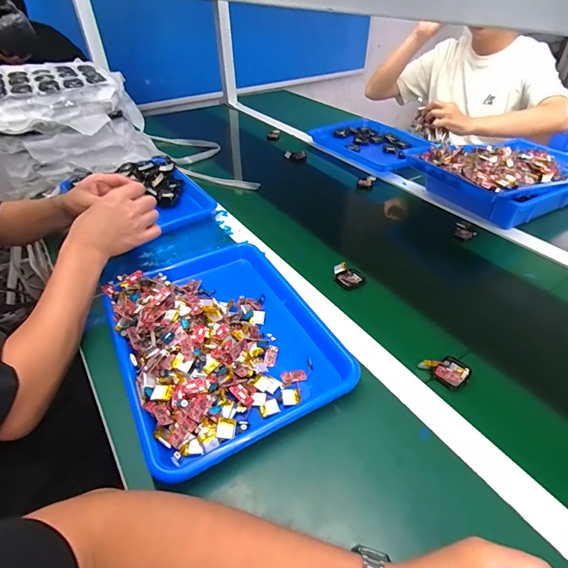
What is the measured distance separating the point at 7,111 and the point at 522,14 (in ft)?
2.95

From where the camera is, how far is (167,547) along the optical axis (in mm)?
276

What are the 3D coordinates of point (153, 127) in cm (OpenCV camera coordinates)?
(-44.0, -52.8, 125.5)

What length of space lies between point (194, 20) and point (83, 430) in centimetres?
176.1

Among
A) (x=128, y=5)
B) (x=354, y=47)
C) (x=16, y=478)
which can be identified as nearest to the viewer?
(x=16, y=478)

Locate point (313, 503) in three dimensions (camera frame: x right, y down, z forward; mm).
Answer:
(28, 213, 355)

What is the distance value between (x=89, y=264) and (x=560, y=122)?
1.07 metres

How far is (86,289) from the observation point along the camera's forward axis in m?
0.50

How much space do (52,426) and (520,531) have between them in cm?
61.3

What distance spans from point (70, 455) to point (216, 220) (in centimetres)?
47.5

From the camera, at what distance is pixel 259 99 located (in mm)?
1389

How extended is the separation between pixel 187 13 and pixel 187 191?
1236 millimetres

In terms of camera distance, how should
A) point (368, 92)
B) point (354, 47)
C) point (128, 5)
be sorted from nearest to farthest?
point (368, 92)
point (128, 5)
point (354, 47)

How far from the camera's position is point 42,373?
0.44m

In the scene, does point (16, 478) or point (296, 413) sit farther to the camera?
point (16, 478)

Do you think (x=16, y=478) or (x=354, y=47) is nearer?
(x=16, y=478)

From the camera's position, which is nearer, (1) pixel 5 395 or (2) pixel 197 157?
(1) pixel 5 395

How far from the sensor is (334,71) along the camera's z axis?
218.5 cm

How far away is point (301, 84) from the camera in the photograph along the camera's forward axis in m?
2.17

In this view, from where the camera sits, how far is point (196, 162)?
97.4 centimetres

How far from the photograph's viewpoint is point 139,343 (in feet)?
1.55

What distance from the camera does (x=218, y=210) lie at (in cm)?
76.0

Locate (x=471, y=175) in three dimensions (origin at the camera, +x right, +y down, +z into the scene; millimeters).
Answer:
(346, -200, 670)
